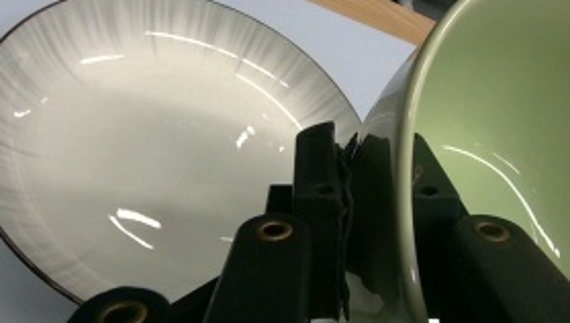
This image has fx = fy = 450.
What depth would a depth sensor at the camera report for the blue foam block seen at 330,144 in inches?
no blue foam block in view
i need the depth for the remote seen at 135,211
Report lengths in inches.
not in this picture
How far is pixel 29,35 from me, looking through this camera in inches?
7.5 in
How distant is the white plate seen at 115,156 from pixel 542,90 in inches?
7.2 in
